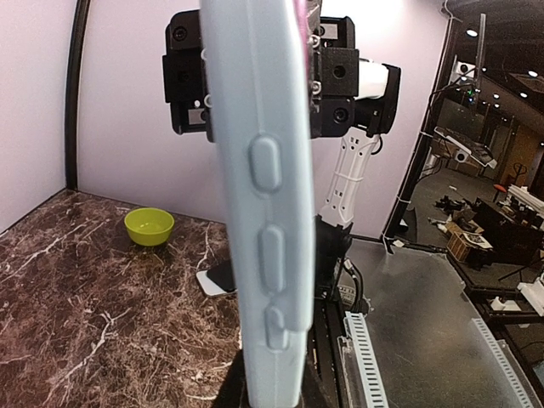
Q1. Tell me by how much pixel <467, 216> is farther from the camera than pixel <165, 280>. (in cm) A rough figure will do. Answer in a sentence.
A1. Pixel <467, 216> is farther from the camera than pixel <165, 280> by 253 centimetres.

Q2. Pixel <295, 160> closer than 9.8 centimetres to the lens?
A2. yes

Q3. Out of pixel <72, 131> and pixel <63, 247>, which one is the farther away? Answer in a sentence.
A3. For pixel <72, 131> versus pixel <63, 247>, the deeper object is pixel <72, 131>.

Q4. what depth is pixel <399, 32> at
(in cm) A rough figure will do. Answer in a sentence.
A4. Pixel <399, 32> appears at a camera distance of 61 centimetres.

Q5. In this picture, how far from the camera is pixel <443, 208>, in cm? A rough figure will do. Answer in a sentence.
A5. Measured from the camera, pixel <443, 208> is 380 centimetres away.

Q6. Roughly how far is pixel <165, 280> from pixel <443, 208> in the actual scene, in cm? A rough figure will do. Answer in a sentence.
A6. Going straight from pixel <165, 280> to pixel <443, 208> covers 434 centimetres.

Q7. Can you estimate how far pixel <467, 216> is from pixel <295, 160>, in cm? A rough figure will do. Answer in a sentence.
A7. The 3D distance between pixel <295, 160> and pixel <467, 216> comes to 394 centimetres.

